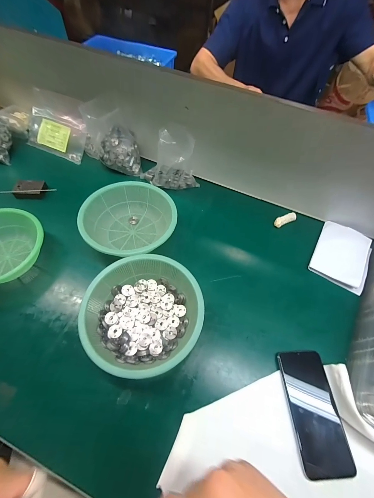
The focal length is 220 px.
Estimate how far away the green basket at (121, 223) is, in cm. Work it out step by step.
Endpoints: (76, 219), (177, 219)
Physical size ≈ 21.2 cm
Size in pixels = 177 - 76 = 101 px
Distance = focal length * physical size / size in pixels = 220 * 21.2 / 101 = 46.2 cm
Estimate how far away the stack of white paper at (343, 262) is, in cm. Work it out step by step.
Endpoints: (353, 229), (333, 283)
Physical size ≈ 12.7 cm
Size in pixels = sqrt((353 - 333)^2 + (283 - 229)^2) = 58 px
Distance = focal length * physical size / size in pixels = 220 * 12.7 / 58 = 48.2 cm
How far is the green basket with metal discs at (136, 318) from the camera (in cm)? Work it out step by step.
Endpoints: (78, 315), (204, 315)
Physical size ≈ 21.3 cm
Size in pixels = 204 - 78 = 126 px
Distance = focal length * physical size / size in pixels = 220 * 21.3 / 126 = 37.2 cm
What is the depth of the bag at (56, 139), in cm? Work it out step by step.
Endpoints: (29, 122), (84, 145)
Physical size ≈ 16.3 cm
Size in pixels = sqrt((84 - 29)^2 + (145 - 122)^2) = 60 px
Distance = focal length * physical size / size in pixels = 220 * 16.3 / 60 = 59.8 cm
